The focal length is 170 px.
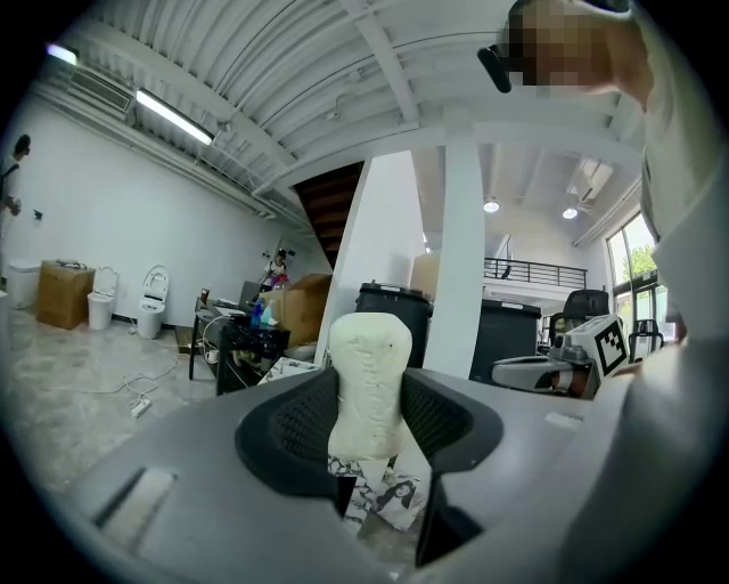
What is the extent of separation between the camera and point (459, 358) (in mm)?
673

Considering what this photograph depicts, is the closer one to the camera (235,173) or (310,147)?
(310,147)

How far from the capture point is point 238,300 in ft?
9.274

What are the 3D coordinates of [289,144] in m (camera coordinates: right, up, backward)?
(-0.968, 1.799, -1.649)

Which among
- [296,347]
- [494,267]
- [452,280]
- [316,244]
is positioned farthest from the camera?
[494,267]

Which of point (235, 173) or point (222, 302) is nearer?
point (222, 302)

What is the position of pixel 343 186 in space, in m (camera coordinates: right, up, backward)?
(-0.330, 1.378, -2.092)

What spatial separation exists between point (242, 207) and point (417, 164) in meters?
4.448

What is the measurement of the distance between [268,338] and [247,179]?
2910 mm

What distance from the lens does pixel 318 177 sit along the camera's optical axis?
2.163 metres

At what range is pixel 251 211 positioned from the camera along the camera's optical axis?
9.107ft

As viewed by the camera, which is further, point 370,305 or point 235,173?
point 235,173

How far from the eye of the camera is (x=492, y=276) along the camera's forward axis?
19.329 feet

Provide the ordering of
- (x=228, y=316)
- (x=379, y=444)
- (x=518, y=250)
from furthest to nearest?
(x=518, y=250), (x=228, y=316), (x=379, y=444)

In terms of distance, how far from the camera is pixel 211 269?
231.7cm

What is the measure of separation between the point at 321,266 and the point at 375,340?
167.44 inches

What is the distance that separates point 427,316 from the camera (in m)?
1.154

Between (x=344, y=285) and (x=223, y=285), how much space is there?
2645 millimetres

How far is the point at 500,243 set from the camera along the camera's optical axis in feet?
17.796

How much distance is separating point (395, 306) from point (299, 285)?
0.736 metres

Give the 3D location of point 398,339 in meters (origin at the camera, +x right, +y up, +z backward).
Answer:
(0.017, -0.028, -0.095)

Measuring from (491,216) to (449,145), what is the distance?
18.849 ft

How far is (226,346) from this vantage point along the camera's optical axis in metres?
0.799
